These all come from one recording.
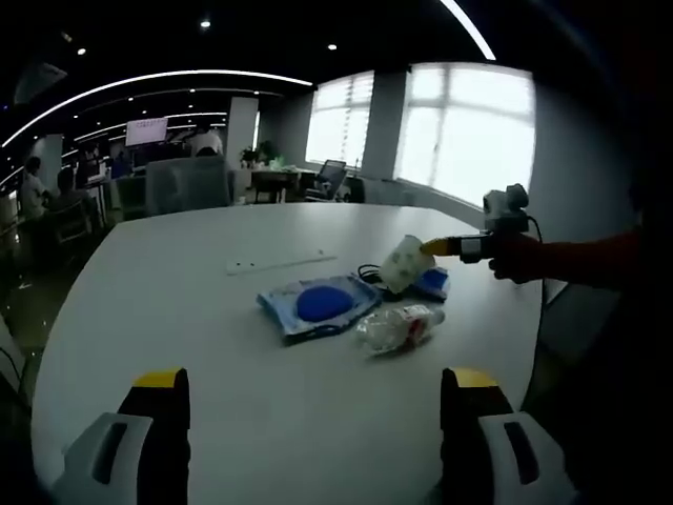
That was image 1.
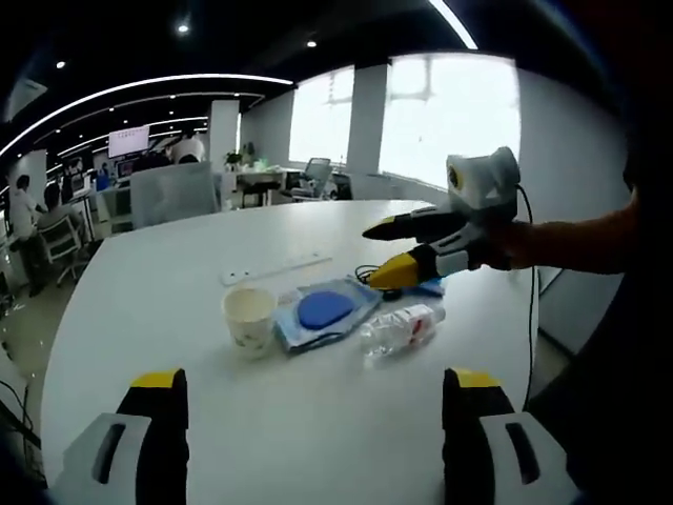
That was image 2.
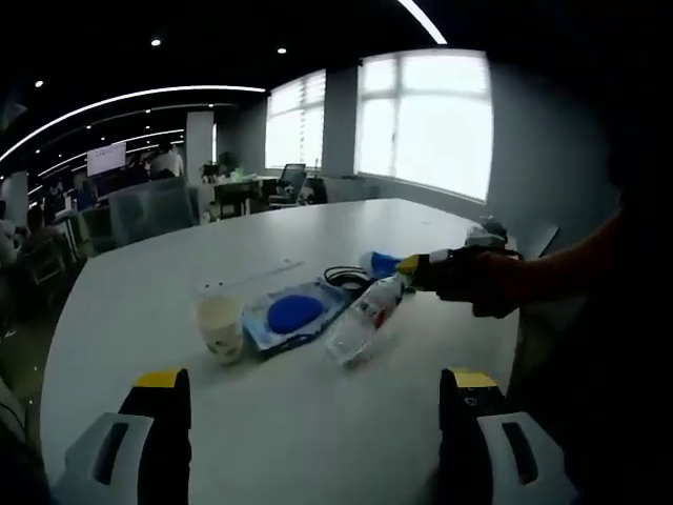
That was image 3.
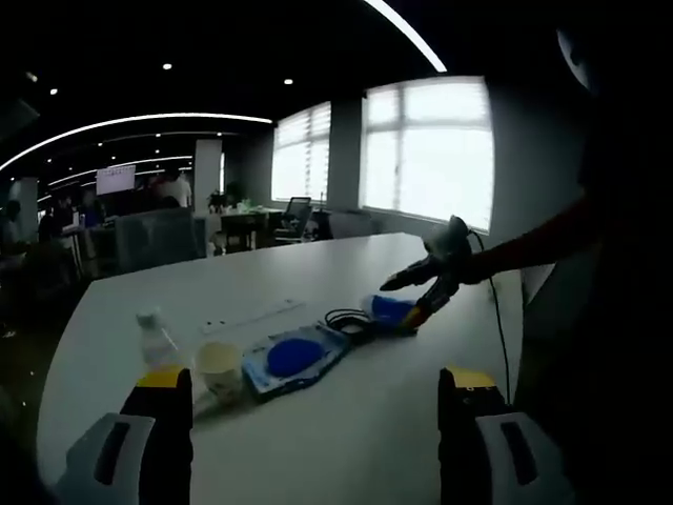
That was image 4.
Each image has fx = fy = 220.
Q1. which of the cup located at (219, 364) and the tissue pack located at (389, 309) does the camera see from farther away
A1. The tissue pack

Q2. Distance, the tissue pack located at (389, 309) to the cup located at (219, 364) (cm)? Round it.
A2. 39 cm

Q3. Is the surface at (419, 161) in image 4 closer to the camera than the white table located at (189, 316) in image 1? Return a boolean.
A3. False

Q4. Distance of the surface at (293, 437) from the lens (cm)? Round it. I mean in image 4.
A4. 24 cm

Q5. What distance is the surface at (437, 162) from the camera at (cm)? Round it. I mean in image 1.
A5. 215 cm

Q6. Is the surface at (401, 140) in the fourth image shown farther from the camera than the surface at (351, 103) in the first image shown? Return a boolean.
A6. False

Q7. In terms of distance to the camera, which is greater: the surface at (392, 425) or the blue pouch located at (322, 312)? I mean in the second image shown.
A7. The blue pouch located at (322, 312)

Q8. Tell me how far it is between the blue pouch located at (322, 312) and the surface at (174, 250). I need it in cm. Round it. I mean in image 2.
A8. 52 cm

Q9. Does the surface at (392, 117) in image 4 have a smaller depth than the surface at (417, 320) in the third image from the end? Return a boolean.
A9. False

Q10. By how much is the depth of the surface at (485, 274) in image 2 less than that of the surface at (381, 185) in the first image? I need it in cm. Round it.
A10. 194 cm

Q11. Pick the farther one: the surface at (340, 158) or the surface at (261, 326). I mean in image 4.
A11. The surface at (340, 158)

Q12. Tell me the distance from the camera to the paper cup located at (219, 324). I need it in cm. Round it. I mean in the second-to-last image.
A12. 27 cm

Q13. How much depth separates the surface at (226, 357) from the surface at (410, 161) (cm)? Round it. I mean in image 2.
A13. 200 cm

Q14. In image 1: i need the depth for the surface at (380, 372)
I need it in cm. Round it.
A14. 29 cm

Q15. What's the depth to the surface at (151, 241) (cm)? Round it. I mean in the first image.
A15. 57 cm

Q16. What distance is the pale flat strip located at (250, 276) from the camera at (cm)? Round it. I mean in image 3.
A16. 53 cm

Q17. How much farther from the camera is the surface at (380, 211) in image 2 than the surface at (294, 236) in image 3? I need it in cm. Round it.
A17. 21 cm

